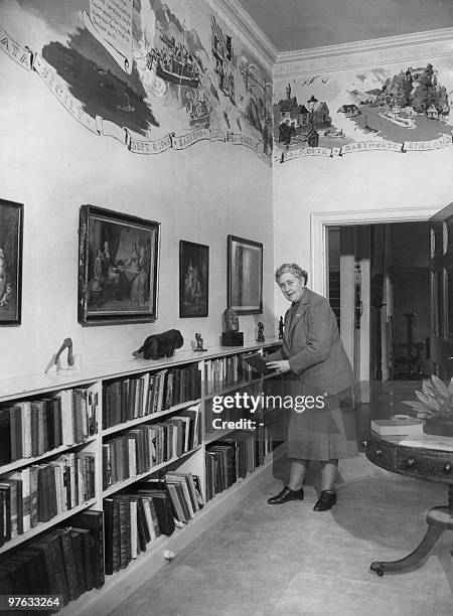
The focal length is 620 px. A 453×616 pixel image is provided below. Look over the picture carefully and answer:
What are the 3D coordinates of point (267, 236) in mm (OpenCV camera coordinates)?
(452, -797, 6871)

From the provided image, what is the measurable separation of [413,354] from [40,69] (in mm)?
9306

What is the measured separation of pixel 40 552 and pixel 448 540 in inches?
109

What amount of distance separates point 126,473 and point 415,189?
4479 millimetres

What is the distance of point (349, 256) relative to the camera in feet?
30.5

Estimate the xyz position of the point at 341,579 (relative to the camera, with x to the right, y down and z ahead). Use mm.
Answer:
(686, 1616, 3693)

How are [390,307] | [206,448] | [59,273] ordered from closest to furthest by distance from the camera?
[59,273] → [206,448] → [390,307]

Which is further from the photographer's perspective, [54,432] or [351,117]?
[351,117]

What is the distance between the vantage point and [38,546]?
286 centimetres

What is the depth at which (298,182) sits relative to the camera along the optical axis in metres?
6.96

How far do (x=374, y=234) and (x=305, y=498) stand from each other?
6.21 m

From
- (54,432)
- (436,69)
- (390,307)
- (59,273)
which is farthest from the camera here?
(390,307)

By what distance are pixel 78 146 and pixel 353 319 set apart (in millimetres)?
6289

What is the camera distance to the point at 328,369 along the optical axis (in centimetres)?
489

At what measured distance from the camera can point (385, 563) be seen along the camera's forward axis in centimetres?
372

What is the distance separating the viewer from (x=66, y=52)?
141 inches

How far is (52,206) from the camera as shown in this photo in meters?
3.51

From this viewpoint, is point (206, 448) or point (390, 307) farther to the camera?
point (390, 307)

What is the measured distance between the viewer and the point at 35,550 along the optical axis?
112 inches

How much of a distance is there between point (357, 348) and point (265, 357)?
15.3 ft

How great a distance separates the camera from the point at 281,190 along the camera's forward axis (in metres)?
7.03

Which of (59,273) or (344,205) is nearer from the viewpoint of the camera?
(59,273)

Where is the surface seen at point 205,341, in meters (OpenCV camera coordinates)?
(-0.18, 0.29, 5.38)
